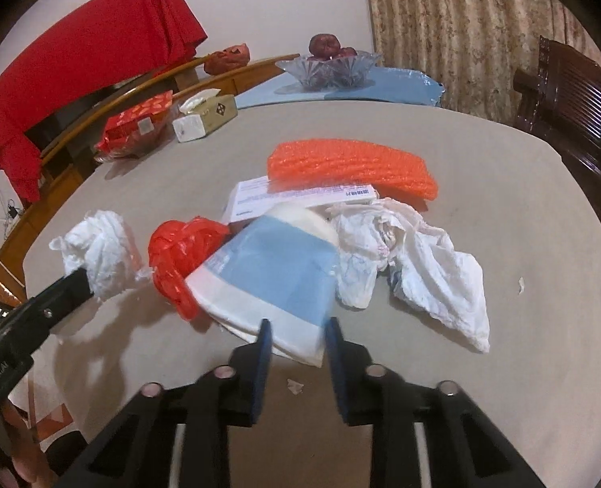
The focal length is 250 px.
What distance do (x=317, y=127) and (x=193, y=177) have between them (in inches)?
7.53

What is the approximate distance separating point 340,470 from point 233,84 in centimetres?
137.7

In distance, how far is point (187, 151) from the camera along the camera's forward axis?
1.289 ft

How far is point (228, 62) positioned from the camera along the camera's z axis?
984mm

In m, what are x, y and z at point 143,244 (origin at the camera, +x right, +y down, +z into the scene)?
(-0.170, -0.002, 0.228)

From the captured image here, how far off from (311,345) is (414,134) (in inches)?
11.78

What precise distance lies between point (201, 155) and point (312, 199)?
0.274m

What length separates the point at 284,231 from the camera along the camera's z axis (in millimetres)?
133

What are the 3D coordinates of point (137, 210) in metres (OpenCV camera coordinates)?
(-0.225, -0.050, 0.286)

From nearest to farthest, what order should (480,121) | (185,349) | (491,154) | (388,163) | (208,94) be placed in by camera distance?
(185,349) < (388,163) < (491,154) < (480,121) < (208,94)

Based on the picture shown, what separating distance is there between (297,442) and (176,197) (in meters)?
0.288

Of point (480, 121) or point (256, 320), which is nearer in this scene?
point (256, 320)

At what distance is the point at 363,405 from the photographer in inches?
2.36

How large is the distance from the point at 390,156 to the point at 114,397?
29.0cm

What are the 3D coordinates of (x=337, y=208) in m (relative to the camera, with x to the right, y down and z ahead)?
(0.023, -0.022, 0.151)

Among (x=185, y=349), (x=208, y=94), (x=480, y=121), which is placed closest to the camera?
(x=185, y=349)

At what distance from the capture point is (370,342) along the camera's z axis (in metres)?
0.123

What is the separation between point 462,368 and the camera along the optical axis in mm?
100

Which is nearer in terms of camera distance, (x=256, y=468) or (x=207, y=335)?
(x=256, y=468)

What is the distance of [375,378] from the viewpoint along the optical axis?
2.77 inches

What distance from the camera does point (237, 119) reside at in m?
0.460

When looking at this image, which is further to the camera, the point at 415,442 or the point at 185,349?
the point at 185,349

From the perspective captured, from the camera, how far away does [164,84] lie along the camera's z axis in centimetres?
86.2
